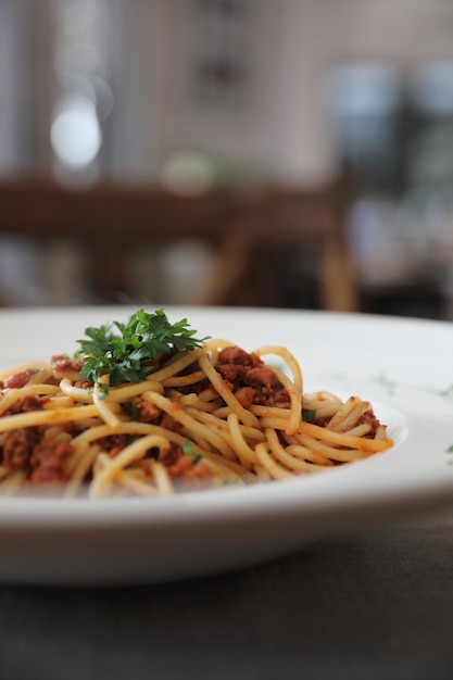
Depth to the parsley garnish at (131, 348), please. Answer in a sentence.
The parsley garnish at (131, 348) is at a depth of 42.8 centimetres.
